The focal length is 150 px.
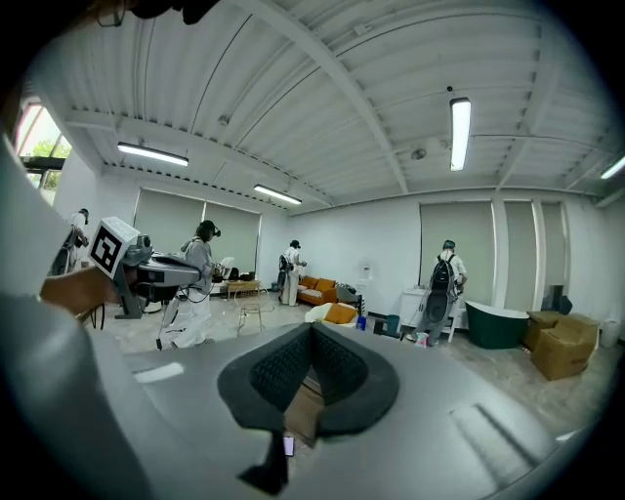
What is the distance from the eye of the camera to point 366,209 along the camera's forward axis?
3.543 metres

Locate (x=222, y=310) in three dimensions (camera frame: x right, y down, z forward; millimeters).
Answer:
(-1953, 1318, 2862)

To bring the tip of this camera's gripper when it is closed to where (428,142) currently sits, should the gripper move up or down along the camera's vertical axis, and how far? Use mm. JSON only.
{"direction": "up", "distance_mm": 1306}

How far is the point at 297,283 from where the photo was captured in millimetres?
3702

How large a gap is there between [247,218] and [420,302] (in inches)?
198.66

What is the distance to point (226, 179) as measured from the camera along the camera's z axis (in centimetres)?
306.0

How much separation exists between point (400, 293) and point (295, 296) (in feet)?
8.291

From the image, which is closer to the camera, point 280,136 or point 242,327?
point 280,136

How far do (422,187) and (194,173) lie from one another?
4967mm

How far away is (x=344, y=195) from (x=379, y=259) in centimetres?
187.5

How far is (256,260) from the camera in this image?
4811mm

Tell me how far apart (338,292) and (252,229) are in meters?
3.445

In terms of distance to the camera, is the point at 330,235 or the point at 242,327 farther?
the point at 330,235

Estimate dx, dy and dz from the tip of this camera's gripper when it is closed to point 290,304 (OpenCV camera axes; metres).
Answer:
(-0.513, 1.349, 3.608)

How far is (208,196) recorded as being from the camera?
3.535 m

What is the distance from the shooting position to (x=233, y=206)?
4106 mm

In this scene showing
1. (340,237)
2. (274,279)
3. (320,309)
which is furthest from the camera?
(274,279)

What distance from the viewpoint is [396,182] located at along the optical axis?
268.4 centimetres

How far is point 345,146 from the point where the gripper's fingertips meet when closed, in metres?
2.482

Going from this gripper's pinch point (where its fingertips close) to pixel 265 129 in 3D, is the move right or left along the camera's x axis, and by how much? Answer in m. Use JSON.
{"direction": "left", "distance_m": 0.606}

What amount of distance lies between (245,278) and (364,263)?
3.480 meters

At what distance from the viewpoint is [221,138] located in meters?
1.703

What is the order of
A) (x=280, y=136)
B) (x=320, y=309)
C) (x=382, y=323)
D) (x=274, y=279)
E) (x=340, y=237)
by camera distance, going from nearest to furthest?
(x=382, y=323)
(x=280, y=136)
(x=320, y=309)
(x=340, y=237)
(x=274, y=279)

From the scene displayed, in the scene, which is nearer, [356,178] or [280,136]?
[280,136]

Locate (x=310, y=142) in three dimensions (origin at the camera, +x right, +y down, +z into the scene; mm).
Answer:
(-5, -1595, 1885)

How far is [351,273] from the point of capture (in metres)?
3.695

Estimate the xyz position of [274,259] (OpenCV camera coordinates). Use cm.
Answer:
(-127.1, 31.2, 519.2)
